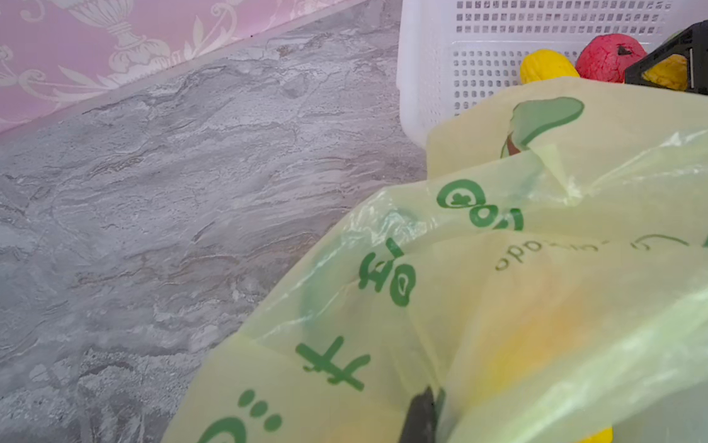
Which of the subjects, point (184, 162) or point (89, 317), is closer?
point (89, 317)

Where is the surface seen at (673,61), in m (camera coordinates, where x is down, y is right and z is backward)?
(-0.121, 0.261, -0.294)

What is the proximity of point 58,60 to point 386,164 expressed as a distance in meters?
0.378

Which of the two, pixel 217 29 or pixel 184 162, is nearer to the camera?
pixel 184 162

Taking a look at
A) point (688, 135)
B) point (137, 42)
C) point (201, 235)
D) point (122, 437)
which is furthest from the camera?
point (137, 42)

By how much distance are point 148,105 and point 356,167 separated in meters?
0.255

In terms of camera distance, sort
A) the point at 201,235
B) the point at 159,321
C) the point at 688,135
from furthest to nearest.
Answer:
the point at 201,235, the point at 159,321, the point at 688,135

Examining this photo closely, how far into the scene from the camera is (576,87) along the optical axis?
151mm

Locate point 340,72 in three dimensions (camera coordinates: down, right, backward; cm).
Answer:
(-16.5, -1.3, -49.9)

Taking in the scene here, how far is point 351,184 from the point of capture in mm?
426

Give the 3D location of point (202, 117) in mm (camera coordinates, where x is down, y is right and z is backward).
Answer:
(-109, -160, -499)

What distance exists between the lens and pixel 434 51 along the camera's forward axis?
18.04 inches

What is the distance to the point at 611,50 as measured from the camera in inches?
14.51

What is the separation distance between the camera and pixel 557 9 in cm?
43.8

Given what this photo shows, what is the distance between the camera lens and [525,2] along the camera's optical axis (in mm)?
444

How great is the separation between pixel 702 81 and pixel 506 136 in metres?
0.225

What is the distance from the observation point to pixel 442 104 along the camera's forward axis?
17.58 inches

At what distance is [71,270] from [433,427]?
0.437 m

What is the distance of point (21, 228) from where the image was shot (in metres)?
0.469

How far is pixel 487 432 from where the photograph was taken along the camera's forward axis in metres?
0.072

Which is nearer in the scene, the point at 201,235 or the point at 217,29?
the point at 201,235

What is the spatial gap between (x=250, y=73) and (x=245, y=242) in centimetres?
20.8

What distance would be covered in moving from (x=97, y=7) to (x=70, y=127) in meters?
0.124
